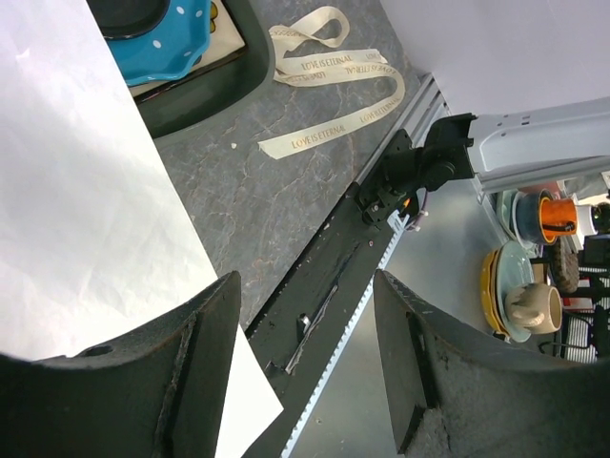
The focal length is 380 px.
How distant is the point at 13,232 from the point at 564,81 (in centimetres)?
83.7

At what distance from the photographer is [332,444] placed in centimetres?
45.7

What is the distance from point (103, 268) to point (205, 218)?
113 mm

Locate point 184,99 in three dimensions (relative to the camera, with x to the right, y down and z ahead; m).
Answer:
(-0.125, -0.130, 0.370)

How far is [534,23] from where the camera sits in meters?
0.634

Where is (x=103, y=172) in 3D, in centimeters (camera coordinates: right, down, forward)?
(-14.7, -4.1, 26.3)

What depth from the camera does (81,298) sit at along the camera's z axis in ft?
0.946

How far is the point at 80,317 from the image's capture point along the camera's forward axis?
289mm

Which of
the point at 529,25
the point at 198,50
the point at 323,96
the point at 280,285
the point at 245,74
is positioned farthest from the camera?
the point at 529,25

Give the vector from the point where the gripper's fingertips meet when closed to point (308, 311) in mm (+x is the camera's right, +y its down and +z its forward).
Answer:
(-1, 81, 309)

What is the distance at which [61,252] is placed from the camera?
0.277 m

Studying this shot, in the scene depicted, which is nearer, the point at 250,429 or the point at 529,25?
the point at 250,429

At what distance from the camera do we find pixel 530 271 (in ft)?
2.851

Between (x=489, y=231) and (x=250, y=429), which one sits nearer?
(x=250, y=429)

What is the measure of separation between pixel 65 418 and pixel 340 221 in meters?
0.480

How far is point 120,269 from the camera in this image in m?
0.299

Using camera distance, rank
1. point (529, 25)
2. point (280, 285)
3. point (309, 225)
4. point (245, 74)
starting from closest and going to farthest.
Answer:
point (245, 74)
point (280, 285)
point (309, 225)
point (529, 25)

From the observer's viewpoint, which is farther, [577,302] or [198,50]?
[577,302]

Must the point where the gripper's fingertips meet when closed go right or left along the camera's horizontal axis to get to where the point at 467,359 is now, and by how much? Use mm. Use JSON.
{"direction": "right", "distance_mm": 29}

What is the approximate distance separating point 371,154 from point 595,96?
444 mm

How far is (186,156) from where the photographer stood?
37.5 cm

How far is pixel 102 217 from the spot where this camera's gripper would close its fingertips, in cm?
20.3

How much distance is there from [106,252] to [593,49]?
78.7 centimetres

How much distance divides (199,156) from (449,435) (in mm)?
364

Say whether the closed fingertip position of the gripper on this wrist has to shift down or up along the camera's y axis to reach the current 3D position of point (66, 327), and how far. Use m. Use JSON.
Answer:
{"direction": "down", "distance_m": 0.056}

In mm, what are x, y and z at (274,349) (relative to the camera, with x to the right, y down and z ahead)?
(-40, 133, 417)

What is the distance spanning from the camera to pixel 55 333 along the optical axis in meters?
0.279
